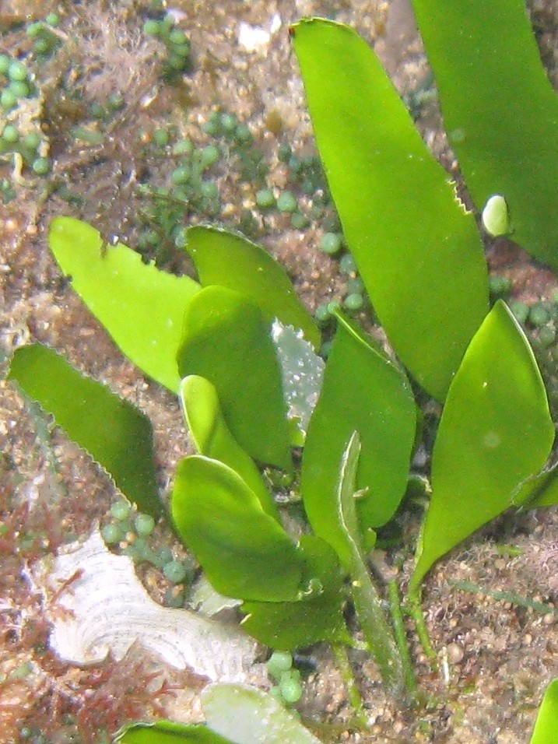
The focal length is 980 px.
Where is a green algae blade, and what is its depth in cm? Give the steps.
Position in the image: (392, 205)
Opposite edges: (317, 19), (448, 386)
Size in pixels = sqrt((448 - 317)^2 + (386 - 19)^2) = 390 px
Actual size: about 5.8 cm
Depth = focal length * actual size / size in pixels = 980 * 5.8 / 390 = 14.6 cm
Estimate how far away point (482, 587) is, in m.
0.16
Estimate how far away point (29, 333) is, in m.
0.18
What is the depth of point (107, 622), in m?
0.17
